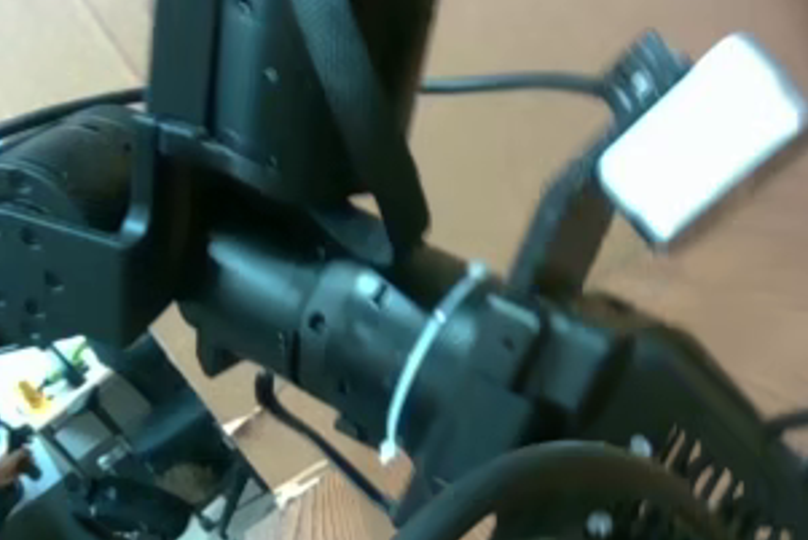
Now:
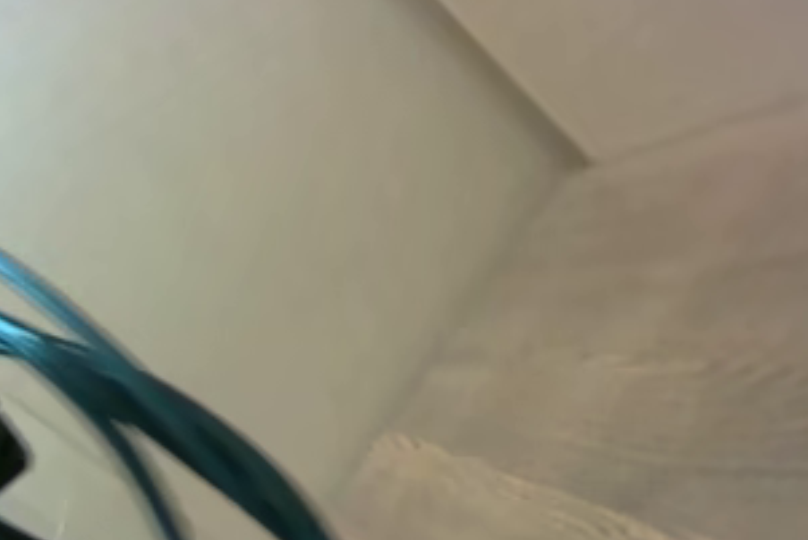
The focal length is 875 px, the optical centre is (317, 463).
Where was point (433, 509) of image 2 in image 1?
hidden
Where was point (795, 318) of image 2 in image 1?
out of view
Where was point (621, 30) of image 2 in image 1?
out of view
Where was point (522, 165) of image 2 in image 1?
hidden
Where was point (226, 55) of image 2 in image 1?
out of view
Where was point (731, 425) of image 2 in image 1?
out of view
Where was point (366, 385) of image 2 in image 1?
hidden
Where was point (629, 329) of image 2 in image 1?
out of view
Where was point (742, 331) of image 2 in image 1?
out of view
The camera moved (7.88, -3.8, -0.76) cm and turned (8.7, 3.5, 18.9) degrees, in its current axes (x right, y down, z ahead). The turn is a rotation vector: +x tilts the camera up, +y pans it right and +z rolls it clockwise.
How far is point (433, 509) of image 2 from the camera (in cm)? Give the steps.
In image 1: hidden, so can't triangulate
Depth ≈ 78.4 cm
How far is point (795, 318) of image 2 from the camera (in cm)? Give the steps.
In image 1: out of view, so can't triangulate
Depth ≈ 53.1 cm
